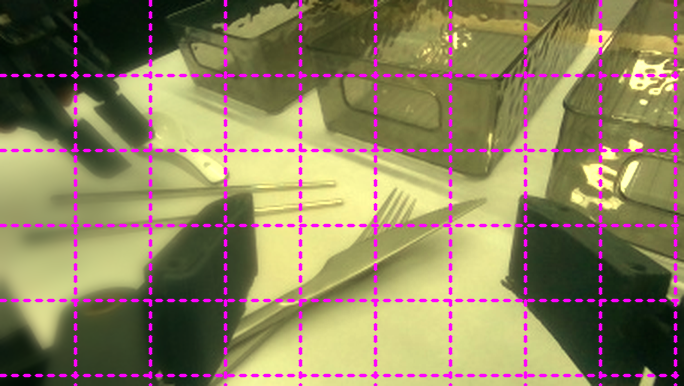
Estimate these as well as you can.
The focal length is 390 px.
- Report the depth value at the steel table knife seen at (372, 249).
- 22.0 cm.
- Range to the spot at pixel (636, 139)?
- 17.9 cm.
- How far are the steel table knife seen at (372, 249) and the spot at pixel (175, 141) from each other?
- 23.0 cm.
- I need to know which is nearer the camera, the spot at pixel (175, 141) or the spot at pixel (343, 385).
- The spot at pixel (343, 385).
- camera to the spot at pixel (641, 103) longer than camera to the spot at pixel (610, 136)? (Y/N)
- Y.
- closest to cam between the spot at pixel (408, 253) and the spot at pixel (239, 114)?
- The spot at pixel (408, 253).
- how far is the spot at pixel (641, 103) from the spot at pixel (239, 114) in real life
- 35.5 cm.
